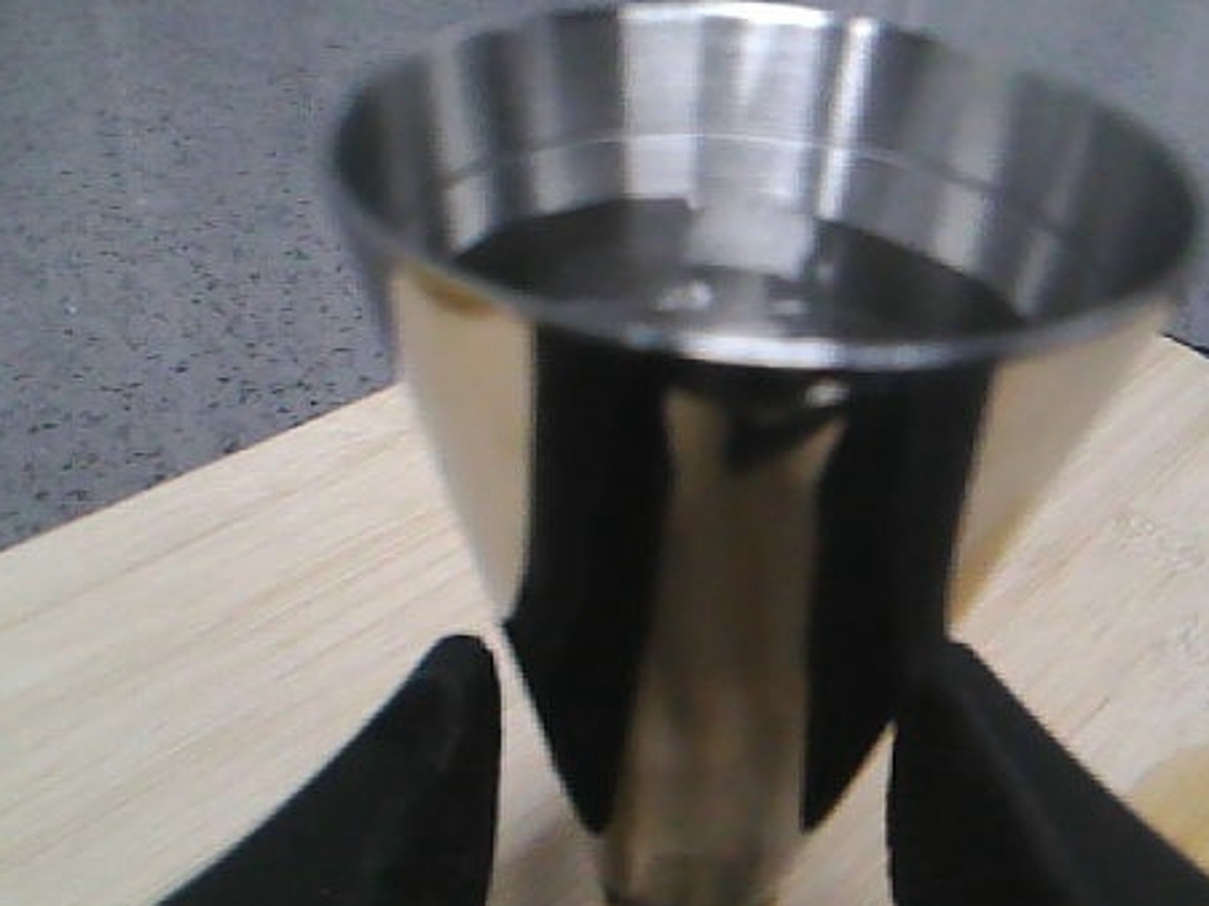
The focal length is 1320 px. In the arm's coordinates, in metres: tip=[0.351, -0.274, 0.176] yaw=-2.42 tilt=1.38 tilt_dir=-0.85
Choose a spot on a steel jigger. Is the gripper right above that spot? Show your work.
Steel jigger: pixel (762, 298)
Spot straight below the gripper: (702, 729)
Gap right in the picture ≈ 0.000 m
Gap up in the picture ≈ -0.006 m (as if seen from straight overhead; perspective puts the point's pixel above the landing spot)
Picture right, in the arm's axes = (cos(yaw), sin(yaw)) = (cos(-2.42), sin(-2.42)) = (-0.751, -0.661)
Picture up, in the arm's axes = (-sin(yaw), cos(yaw)) = (0.661, -0.751)
Move = gap right · picture right + gap up · picture up = 0.000 · (-0.751, -0.661) + (-0.006) · (0.661, -0.751) = (-0.004, 0.005) m
Goal = tip + move = (0.351, -0.274) + (-0.004, 0.005) = (0.347, -0.269) m
Length of the move = √((-0.004)² + 0.005²) = 0.006 m
Lined up (within 0.02 m)? 0.006 < 0.02, so yes
